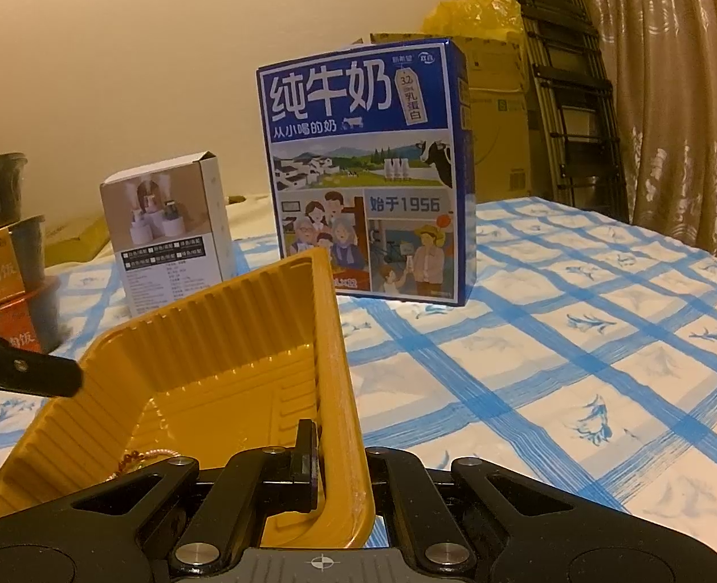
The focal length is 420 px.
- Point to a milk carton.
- column 362, row 173
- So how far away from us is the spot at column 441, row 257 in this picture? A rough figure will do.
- 17 inches.
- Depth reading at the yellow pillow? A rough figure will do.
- Not in this picture.
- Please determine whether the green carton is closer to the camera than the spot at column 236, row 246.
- No green carton in view.
